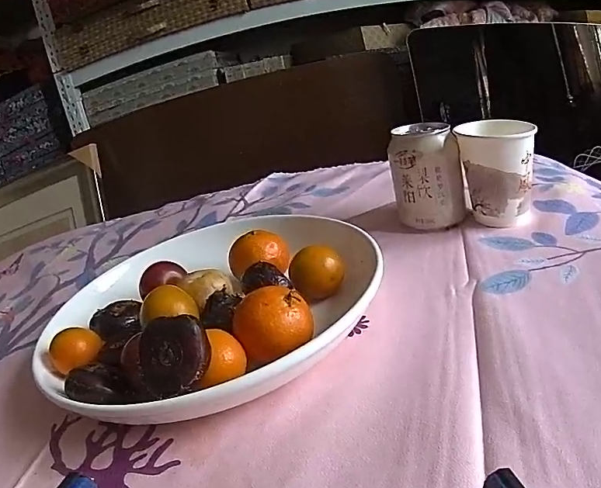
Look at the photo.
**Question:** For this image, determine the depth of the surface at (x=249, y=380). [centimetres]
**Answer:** Roughly 21.6 centimetres from the viewpoint.

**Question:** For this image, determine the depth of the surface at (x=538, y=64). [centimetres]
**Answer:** Roughly 100.0 centimetres from the viewpoint.

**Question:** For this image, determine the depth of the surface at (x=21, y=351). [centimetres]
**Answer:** Roughly 37.4 centimetres from the viewpoint.

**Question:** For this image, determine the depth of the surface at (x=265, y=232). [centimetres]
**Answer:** Roughly 36.7 centimetres from the viewpoint.

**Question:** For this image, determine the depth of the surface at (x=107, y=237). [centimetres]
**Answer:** Roughly 61.1 centimetres from the viewpoint.

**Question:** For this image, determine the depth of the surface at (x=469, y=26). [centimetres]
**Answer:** Roughly 99.4 centimetres from the viewpoint.

